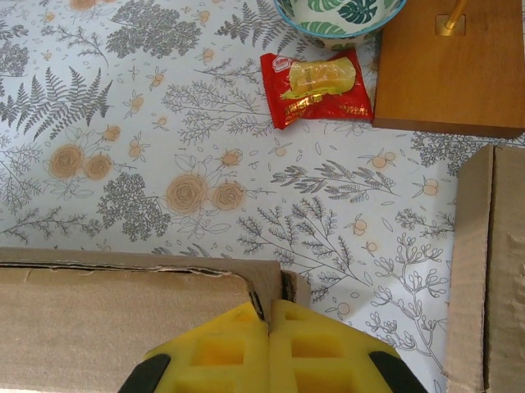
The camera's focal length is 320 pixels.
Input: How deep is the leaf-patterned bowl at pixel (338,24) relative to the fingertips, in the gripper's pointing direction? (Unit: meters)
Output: 0.30 meters
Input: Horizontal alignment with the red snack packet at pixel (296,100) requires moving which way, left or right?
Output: Right
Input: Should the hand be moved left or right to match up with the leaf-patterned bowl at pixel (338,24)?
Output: Right
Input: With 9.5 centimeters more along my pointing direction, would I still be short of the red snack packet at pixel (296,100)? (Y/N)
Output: Y
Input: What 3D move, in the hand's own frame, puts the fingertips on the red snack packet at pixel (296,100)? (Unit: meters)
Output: 0.03 meters right / 0.03 meters up / 0.23 meters forward
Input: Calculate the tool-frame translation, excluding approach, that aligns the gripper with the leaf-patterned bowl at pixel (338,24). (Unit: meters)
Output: 0.08 meters right / 0.09 meters up
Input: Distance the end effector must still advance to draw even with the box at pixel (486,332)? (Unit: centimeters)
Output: 6 centimeters
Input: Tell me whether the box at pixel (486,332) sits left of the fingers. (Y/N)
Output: N
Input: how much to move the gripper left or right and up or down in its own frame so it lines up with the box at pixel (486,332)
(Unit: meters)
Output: 0.13 meters right / 0.08 meters down
